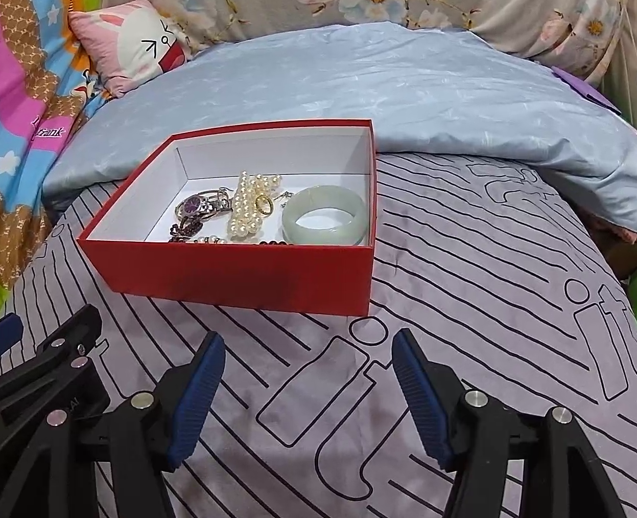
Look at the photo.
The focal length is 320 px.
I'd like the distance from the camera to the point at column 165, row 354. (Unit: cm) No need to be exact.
approximately 20 centimeters
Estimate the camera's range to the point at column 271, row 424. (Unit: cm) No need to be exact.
approximately 17 centimeters
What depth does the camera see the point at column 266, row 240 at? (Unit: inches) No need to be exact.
approximately 11 inches
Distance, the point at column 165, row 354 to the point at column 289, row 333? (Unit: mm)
approximately 92 millimeters
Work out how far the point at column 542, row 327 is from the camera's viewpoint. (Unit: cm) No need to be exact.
approximately 18 centimeters
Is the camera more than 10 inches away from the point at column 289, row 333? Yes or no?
no
